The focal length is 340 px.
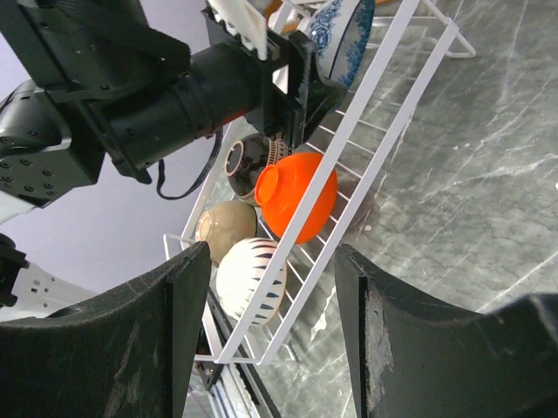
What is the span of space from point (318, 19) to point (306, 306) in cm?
32.1

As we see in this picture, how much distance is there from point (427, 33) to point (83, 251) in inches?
31.20

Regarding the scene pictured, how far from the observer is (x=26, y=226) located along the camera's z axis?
70.9cm

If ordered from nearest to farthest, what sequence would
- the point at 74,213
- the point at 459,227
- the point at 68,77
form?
the point at 68,77, the point at 459,227, the point at 74,213

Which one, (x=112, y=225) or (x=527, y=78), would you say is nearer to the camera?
(x=527, y=78)

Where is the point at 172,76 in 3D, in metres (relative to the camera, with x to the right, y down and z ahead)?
(-0.076, -0.087, 0.228)

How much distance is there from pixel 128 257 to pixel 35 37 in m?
0.723

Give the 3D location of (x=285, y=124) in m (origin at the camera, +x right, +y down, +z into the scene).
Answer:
(0.000, -0.069, 0.285)

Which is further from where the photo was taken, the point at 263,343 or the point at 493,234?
the point at 263,343

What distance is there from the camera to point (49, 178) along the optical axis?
0.234 m

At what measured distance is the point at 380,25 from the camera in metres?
0.451

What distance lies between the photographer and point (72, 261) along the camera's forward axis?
2.533 ft

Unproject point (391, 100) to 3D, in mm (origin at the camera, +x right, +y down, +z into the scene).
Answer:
(126, -127, 409)

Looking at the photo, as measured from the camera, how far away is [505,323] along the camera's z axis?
4.3cm

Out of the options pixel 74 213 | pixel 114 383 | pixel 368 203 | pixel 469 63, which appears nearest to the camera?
pixel 114 383

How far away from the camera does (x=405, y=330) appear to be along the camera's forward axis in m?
0.068

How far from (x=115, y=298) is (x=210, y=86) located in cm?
19.5

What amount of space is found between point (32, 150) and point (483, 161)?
0.345 m

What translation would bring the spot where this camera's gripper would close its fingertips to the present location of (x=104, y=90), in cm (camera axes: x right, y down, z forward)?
(-10.5, -8.6, 5.3)

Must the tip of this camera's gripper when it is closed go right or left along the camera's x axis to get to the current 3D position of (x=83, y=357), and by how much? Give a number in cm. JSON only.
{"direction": "left", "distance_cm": 2.9}

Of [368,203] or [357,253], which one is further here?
[368,203]

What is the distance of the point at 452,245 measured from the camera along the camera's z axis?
0.978 ft

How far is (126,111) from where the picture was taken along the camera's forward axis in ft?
0.734

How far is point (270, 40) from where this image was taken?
0.230m

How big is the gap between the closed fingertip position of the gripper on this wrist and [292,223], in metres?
0.166

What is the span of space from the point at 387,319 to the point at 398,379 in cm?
1.3

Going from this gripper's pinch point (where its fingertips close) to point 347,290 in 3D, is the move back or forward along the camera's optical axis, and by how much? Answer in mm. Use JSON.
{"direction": "back", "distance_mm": 28}
